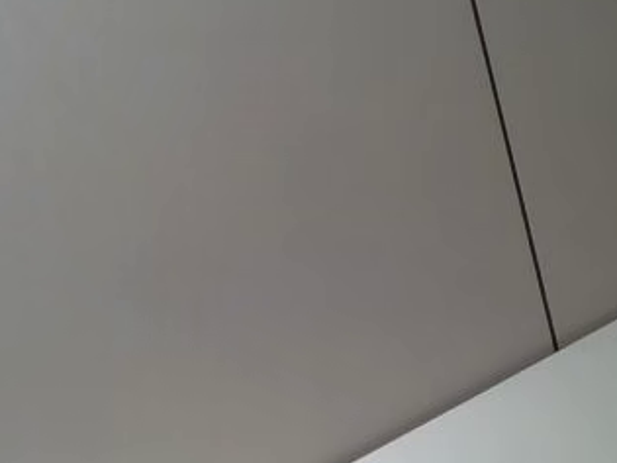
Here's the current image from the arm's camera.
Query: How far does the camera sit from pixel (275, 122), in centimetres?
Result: I'd estimate 53.0 centimeters.
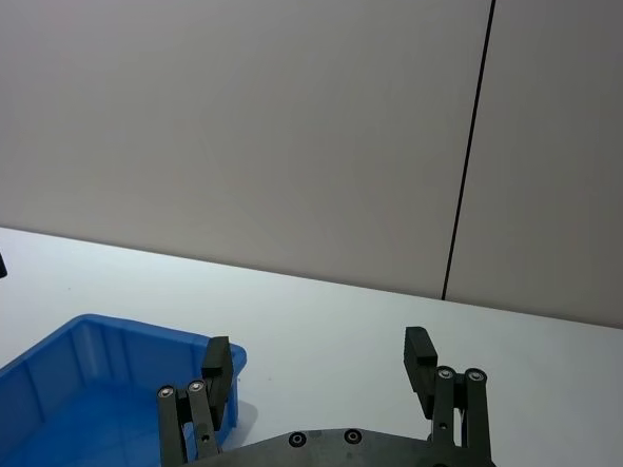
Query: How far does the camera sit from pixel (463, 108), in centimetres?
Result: I'd estimate 48.6 centimeters.
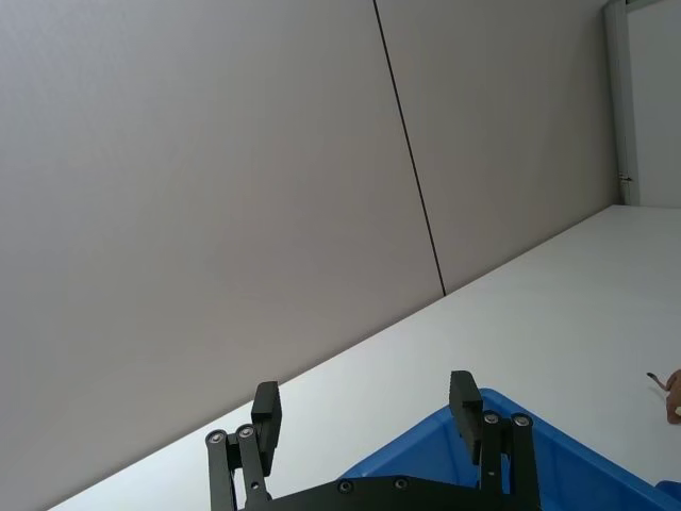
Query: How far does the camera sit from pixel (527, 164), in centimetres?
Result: I'd estimate 69.9 centimeters.
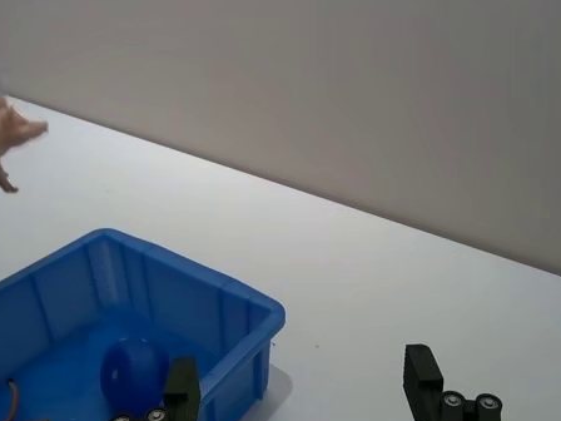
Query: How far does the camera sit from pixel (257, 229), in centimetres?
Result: I'd estimate 53.3 centimeters.
